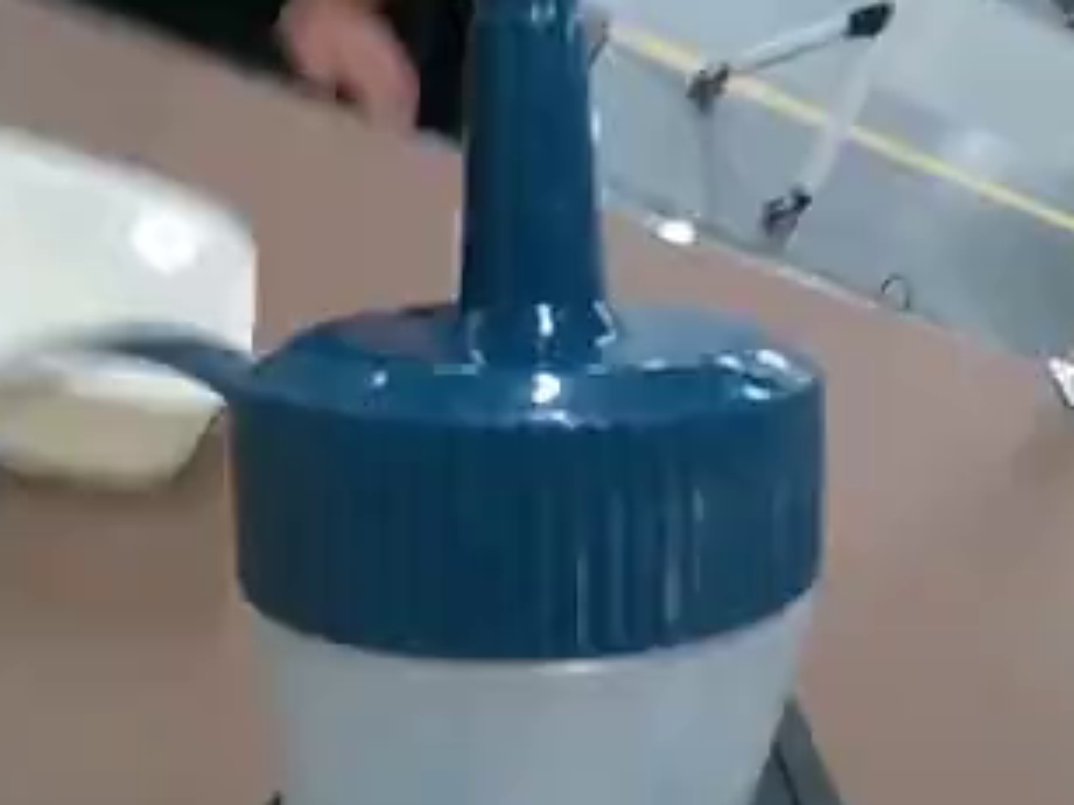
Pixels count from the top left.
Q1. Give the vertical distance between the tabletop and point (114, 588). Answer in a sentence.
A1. Point (114, 588) is 0.000 m above the tabletop.

